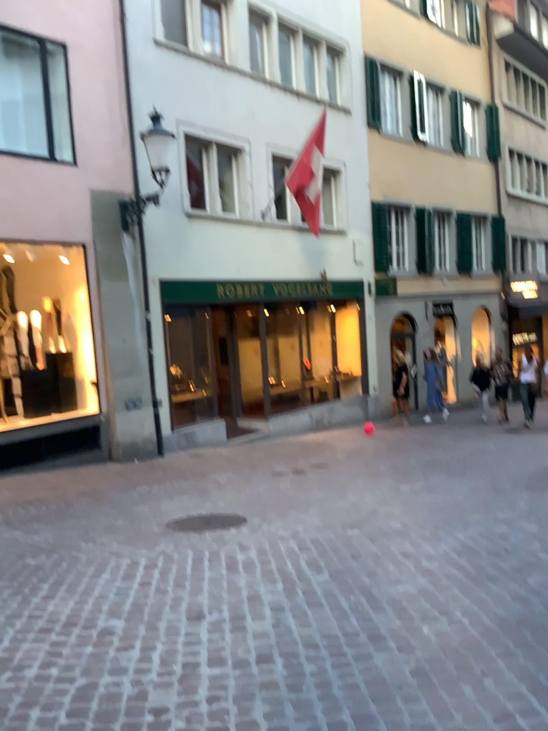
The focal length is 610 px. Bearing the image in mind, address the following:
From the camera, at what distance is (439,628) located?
2914 millimetres

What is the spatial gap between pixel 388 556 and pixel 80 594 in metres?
1.93

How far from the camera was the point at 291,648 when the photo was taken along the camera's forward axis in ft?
9.04

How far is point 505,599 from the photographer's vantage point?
3.21 metres

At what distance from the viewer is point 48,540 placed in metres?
4.61

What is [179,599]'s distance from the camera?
338 centimetres

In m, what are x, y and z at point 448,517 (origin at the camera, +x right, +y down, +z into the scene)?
(1.38, 1.25, 4.81)

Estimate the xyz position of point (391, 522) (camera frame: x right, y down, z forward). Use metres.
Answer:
(0.92, 1.29, 4.76)

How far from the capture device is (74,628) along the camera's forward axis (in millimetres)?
3053

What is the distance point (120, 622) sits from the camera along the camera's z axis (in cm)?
310

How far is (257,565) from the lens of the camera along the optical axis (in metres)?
3.92

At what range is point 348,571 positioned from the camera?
3752mm

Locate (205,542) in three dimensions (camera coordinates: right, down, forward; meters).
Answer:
(-0.49, 1.35, 4.45)

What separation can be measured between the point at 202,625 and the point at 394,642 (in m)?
0.93
